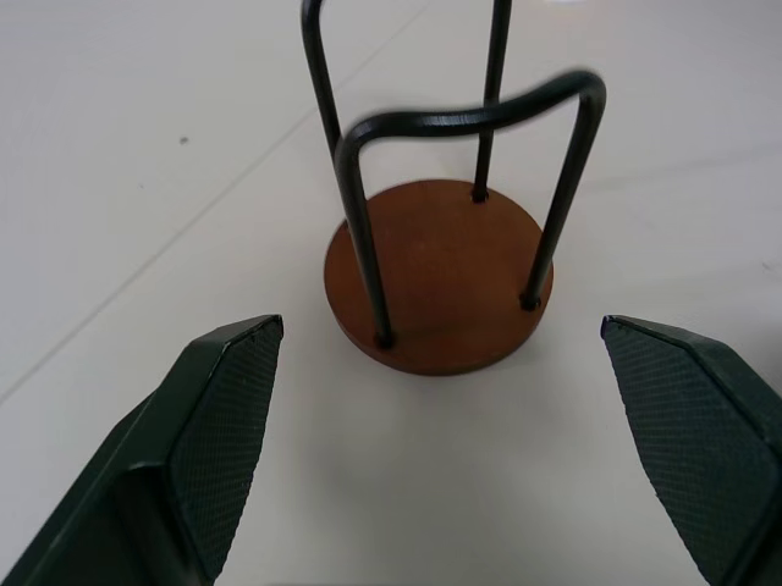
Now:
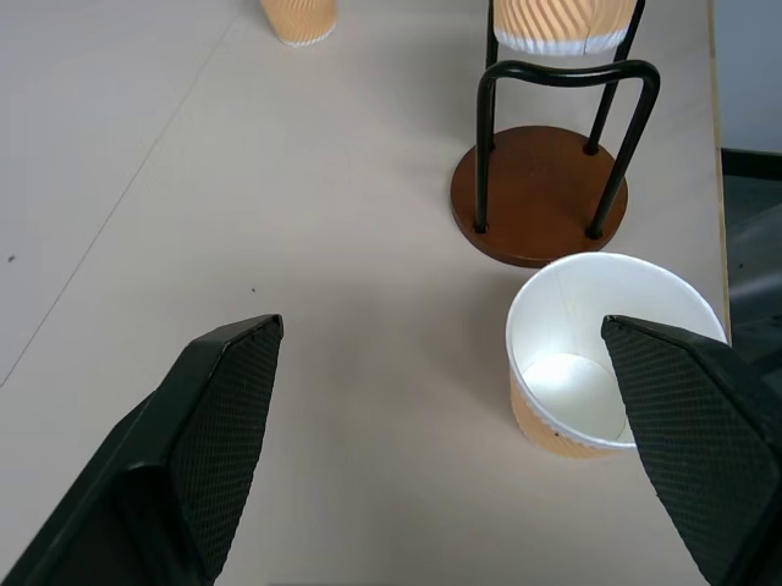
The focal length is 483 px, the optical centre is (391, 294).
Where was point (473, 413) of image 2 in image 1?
hidden
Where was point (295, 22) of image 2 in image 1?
out of view
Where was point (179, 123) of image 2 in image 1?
[390, 53]
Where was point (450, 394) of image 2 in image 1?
hidden
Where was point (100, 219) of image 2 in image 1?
[282, 130]
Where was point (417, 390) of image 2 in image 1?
hidden
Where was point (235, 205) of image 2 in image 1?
[441, 155]
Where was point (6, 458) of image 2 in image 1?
[118, 360]
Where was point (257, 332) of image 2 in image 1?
on the gripper
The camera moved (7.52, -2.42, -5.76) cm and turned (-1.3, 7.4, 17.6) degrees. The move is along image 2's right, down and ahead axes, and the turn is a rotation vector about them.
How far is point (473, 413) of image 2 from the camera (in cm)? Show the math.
Match in image 1: hidden, so can't triangulate
Depth ≈ 24.4 cm
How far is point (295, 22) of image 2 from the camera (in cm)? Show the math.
Match in image 1: out of view, so can't triangulate
Depth ≈ 38.6 cm
